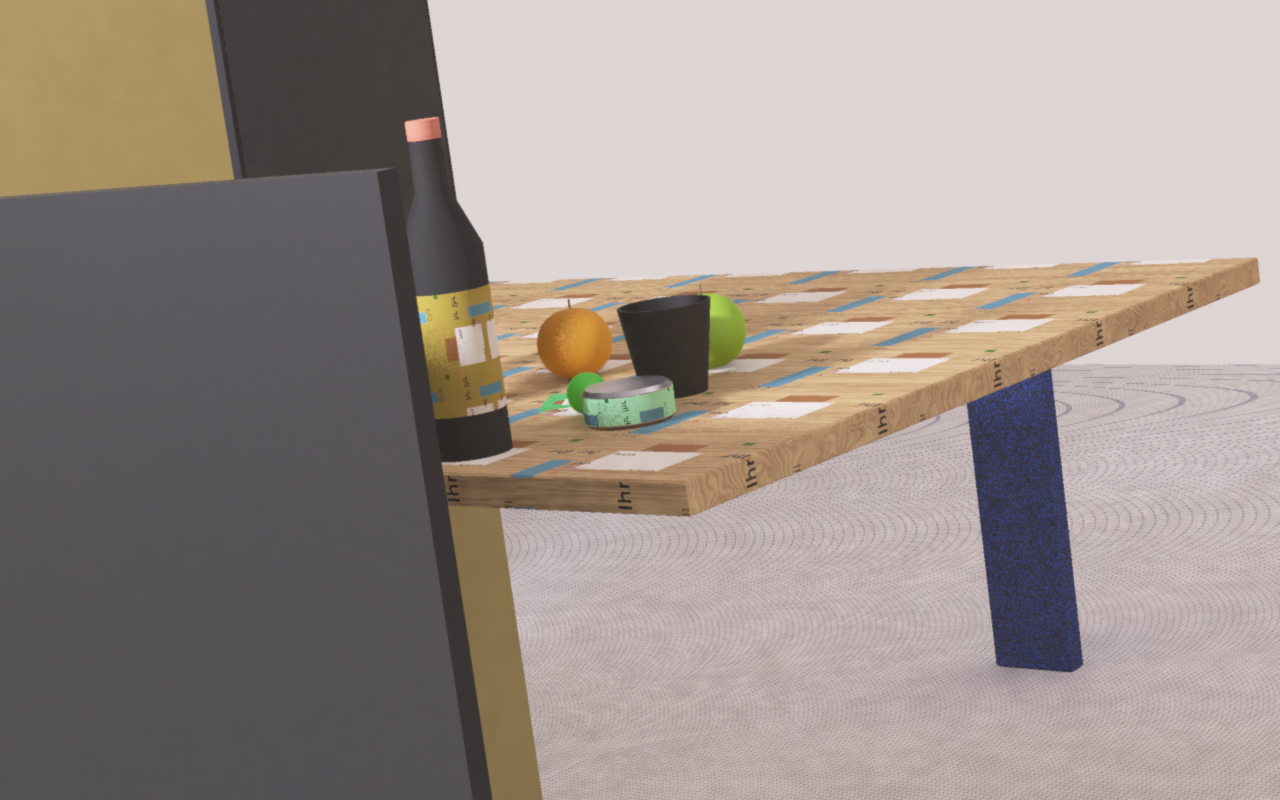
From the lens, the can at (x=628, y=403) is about 8 feet away.
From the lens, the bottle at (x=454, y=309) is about 7 feet away.
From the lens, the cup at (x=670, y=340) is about 8 feet away.
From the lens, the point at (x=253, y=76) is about 8 feet away.
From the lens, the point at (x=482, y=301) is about 7 feet away.
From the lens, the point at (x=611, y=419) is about 8 feet away.
